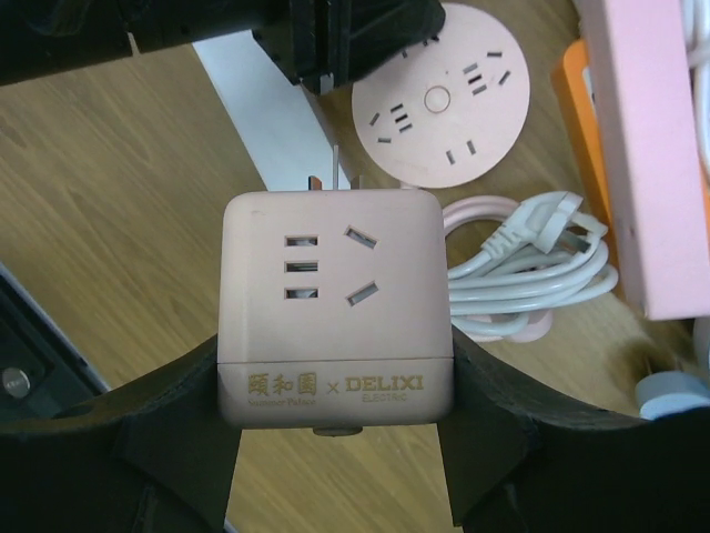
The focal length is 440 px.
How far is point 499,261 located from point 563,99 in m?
0.10

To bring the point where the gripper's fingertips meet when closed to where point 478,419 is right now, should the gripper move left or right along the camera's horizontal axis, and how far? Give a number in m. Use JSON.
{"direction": "right", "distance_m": 0.030}

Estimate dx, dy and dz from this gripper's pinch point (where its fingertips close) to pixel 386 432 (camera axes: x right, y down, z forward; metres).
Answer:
(0.028, 0.105, 0.186)

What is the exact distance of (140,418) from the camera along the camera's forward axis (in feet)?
0.24

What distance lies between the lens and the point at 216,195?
327 millimetres

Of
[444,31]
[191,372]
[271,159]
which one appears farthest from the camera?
[271,159]

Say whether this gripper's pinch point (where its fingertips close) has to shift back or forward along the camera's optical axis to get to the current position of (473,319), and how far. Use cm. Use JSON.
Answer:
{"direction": "forward", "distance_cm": 12.2}

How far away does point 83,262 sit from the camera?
0.37 meters

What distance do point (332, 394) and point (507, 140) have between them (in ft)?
0.64

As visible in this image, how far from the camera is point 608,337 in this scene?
279 mm

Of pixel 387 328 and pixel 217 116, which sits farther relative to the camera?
pixel 217 116

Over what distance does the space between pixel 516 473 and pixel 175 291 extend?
33.6 centimetres

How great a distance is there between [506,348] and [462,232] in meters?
0.09

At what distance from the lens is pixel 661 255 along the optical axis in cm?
19.7

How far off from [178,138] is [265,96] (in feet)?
0.31

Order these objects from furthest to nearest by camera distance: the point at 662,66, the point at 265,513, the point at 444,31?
the point at 265,513, the point at 444,31, the point at 662,66

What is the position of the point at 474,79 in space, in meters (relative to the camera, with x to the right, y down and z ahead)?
(0.064, -0.104, 0.239)

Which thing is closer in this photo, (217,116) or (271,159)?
(271,159)

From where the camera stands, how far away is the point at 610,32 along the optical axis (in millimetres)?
185

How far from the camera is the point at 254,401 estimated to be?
0.10 m

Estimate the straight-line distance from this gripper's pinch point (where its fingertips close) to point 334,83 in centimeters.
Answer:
10.8

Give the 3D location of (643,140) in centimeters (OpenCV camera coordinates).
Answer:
(12.5, -5.6, 18.9)

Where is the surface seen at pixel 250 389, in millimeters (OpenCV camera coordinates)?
(-26, 29, 105)

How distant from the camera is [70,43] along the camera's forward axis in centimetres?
14.2

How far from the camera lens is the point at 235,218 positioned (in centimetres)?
11.4

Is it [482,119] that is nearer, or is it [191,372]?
[191,372]

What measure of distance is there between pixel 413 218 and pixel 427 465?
0.28m
